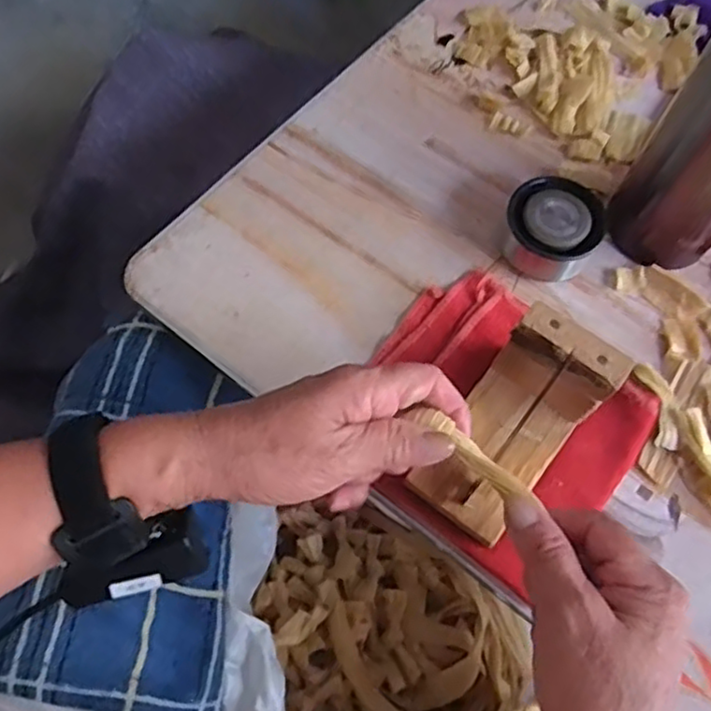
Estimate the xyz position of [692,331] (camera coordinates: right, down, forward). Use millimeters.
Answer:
(224, -16, 443)

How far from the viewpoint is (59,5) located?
4.069 ft

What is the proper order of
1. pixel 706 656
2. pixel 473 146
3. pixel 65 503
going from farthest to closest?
pixel 473 146
pixel 706 656
pixel 65 503

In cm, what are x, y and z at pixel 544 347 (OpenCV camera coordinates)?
(9.9, -0.4, 35.0)

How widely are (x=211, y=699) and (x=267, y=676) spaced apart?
0.040 meters

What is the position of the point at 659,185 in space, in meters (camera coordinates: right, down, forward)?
(0.196, -0.110, 0.429)

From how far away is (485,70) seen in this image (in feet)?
1.782

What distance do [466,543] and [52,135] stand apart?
1004 mm

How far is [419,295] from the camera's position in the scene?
1.470 feet

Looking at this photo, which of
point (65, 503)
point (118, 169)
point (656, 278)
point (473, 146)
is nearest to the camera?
point (65, 503)

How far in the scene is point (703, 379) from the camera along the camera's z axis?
42.3 cm

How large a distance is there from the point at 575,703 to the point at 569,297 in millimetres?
276

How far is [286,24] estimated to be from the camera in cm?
136.5

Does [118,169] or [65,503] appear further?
[118,169]

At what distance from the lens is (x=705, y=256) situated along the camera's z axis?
0.472 metres

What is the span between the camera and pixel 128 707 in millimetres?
401

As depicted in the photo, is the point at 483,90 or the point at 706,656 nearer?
the point at 706,656

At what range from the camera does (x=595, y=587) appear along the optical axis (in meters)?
0.282

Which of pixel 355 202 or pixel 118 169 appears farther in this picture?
pixel 118 169

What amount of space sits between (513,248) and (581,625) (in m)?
0.263

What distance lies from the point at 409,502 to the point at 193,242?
0.231 m

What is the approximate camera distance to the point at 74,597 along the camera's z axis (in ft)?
1.095

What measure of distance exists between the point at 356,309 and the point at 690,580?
0.840 ft
